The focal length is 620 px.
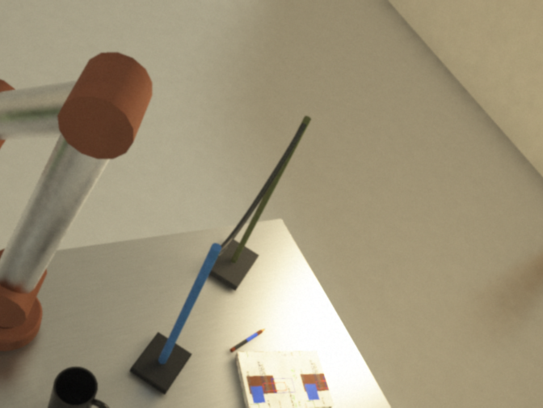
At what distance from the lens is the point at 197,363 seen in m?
1.144

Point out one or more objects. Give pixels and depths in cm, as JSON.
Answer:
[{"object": "book", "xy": [283, 380], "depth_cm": 116.9}, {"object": "pencil", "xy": [246, 340], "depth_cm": 120.8}]

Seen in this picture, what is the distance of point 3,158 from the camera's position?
2.282 metres

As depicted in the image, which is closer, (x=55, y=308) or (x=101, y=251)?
(x=55, y=308)

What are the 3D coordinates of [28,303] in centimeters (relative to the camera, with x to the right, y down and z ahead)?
(-38.1, 15.7, 96.2)

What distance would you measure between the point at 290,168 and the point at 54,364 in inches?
75.50

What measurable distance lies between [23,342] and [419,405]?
158.7cm

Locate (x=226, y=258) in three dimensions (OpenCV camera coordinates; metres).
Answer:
(-0.095, 0.116, 1.320)

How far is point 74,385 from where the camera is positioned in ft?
3.269

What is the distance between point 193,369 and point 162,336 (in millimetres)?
83

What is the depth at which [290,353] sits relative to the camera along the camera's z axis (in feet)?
3.991

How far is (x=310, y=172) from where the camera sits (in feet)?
9.469

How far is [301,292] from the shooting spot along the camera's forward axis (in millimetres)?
1353

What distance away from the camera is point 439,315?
255.9 centimetres

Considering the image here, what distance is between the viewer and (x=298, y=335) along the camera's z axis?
1.272m

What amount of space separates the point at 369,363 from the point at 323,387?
1121 mm
